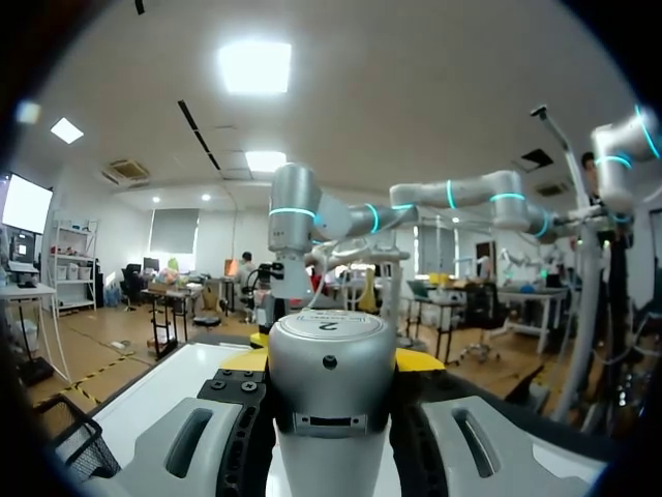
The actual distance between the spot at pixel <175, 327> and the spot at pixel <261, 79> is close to 2.84 m.
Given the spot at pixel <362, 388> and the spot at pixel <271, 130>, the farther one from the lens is the spot at pixel <271, 130>.
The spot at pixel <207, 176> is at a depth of 3.34 m.
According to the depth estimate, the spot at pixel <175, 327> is 2.06 m from the camera.
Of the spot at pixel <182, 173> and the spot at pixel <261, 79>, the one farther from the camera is the spot at pixel <182, 173>.
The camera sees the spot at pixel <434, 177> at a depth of 3.41 m.
